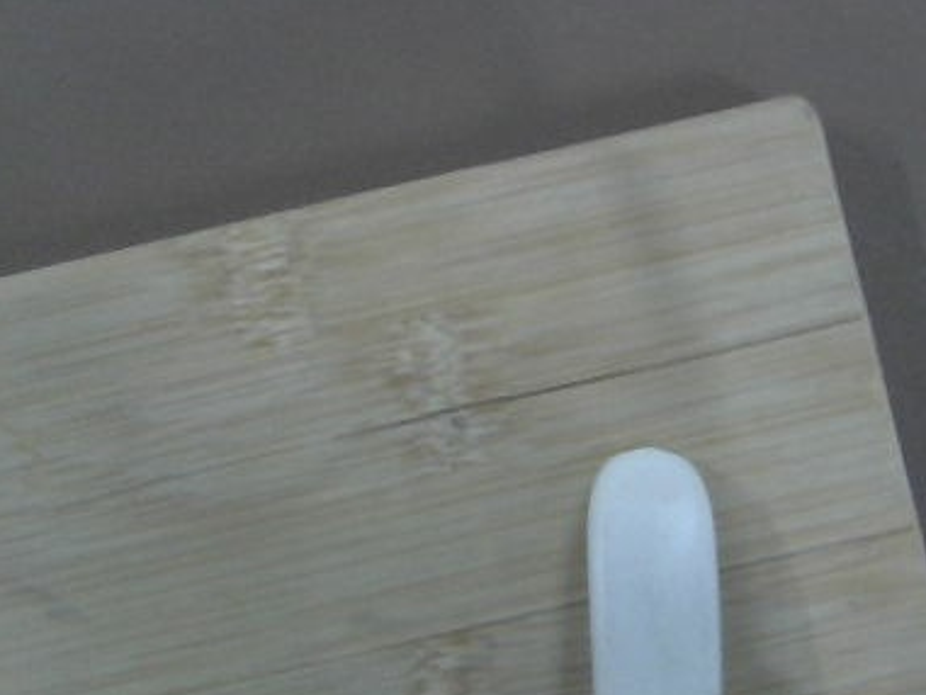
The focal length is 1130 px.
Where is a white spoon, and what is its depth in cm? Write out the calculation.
Position in the image: (650, 513)
Edges: (592, 621), (719, 616)
Span in pixels = sqrt((719 - 592)^2 + (621 - 616)^2) = 127 px
Actual span: about 1.7 cm
Distance from the camera = focal length * actual span / span in pixels = 1130 * 1.7 / 127 = 15.1 cm
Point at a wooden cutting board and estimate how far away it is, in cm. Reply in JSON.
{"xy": [212, 506], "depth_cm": 16.3}
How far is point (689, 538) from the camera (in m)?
0.15
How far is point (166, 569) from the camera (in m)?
0.16
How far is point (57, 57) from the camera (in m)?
0.18
